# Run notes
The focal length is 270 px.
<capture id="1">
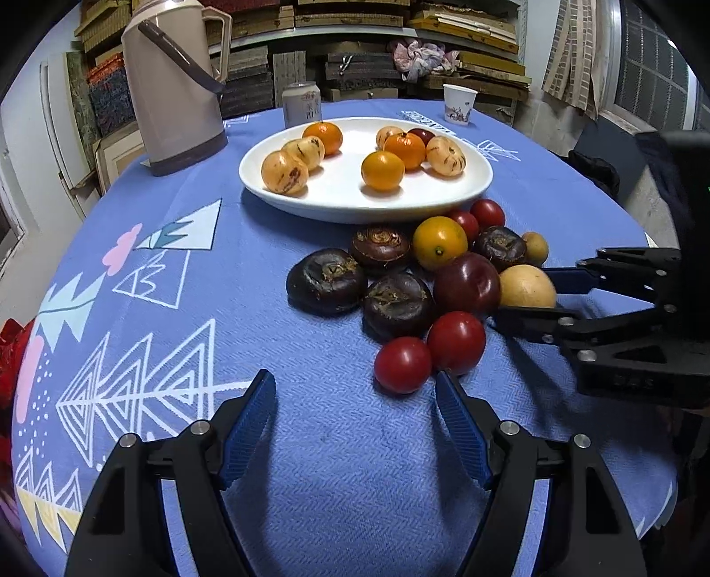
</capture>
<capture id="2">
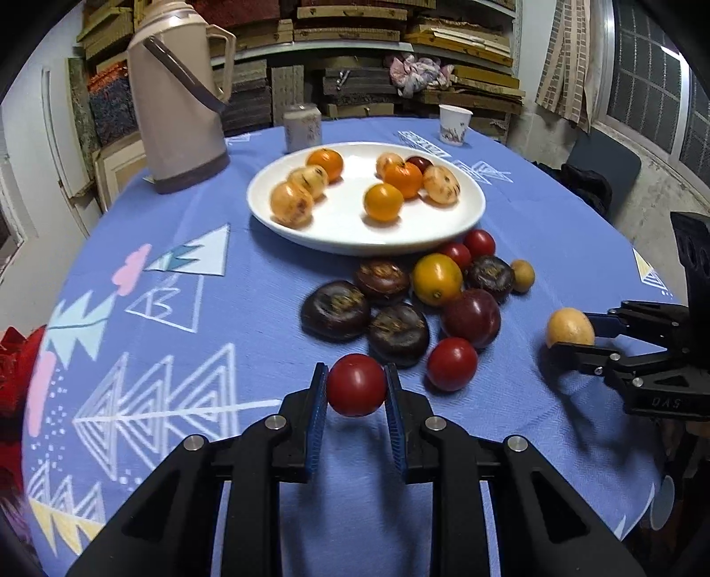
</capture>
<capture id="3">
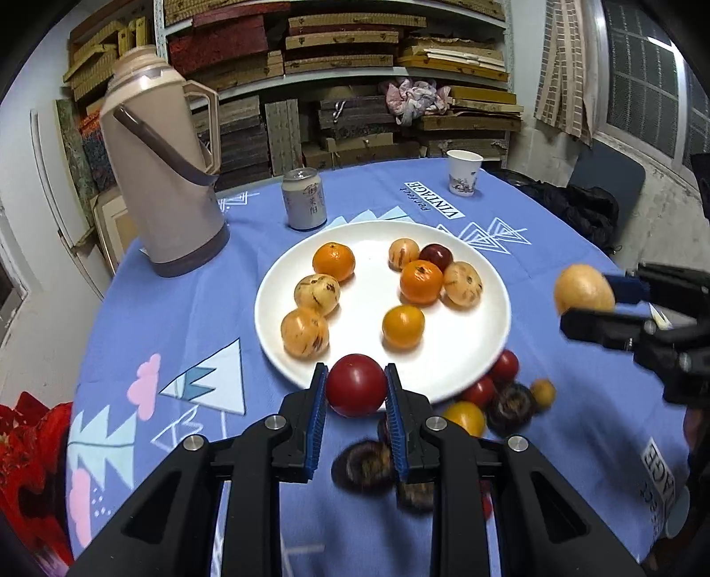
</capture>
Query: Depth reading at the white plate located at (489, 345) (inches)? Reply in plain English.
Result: The camera sees the white plate located at (489, 345) at a depth of 8.7 in.
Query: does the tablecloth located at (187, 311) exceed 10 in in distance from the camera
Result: Yes.
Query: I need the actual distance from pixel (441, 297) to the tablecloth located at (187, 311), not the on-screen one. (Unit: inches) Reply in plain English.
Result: The segment joining pixel (441, 297) and the tablecloth located at (187, 311) has a length of 12.6 in.
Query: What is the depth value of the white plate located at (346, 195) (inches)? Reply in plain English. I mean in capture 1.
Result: The distance between the lens and the white plate located at (346, 195) is 9.2 in.
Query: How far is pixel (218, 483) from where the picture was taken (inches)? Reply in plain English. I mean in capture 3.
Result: The camera is separated from pixel (218, 483) by 2.4 in.
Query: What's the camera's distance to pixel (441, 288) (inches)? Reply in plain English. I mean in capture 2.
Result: The distance from the camera to pixel (441, 288) is 7.1 in.
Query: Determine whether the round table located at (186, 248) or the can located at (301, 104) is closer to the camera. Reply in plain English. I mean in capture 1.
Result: Out of the round table located at (186, 248) and the can located at (301, 104), closest to the camera is the round table.
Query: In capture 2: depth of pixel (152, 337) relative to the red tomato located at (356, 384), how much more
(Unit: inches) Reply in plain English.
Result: The front-to-back separation from the red tomato located at (356, 384) back to pixel (152, 337) is 2.9 in.
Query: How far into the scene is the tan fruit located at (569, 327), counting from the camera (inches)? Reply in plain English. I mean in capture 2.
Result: The z-distance from the camera to the tan fruit located at (569, 327) is 5.5 in.
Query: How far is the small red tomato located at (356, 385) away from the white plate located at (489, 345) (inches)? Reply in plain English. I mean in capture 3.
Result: The small red tomato located at (356, 385) and the white plate located at (489, 345) sit about 6.6 in from each other.
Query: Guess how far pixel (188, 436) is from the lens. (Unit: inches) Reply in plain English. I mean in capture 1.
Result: Looking through the camera, pixel (188, 436) is about 2.5 in away.
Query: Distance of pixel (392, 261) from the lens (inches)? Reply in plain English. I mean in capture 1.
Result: The distance from the camera to pixel (392, 261) comes out to 6.6 in.
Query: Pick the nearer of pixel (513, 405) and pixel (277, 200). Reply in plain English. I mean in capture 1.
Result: Pixel (513, 405) and pixel (277, 200) differ in depth, and the closer of them is pixel (513, 405).
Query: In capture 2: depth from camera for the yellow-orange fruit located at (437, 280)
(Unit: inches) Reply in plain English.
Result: The z-distance from the camera to the yellow-orange fruit located at (437, 280) is 7.1 in.
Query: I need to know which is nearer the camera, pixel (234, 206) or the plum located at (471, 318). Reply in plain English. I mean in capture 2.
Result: Comparing pixel (234, 206) and the plum located at (471, 318), the smaller distance from the camera belongs to the plum located at (471, 318).
